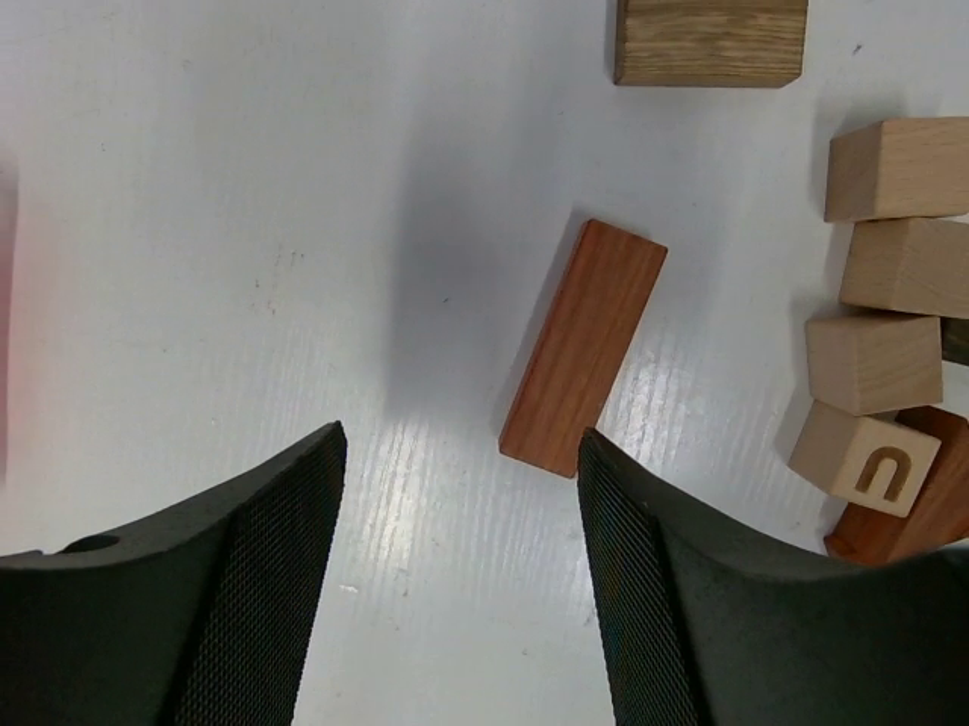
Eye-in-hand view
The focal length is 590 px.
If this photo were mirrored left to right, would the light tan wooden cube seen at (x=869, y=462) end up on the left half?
yes
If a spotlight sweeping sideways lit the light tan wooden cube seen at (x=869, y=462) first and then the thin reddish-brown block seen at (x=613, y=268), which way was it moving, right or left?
left
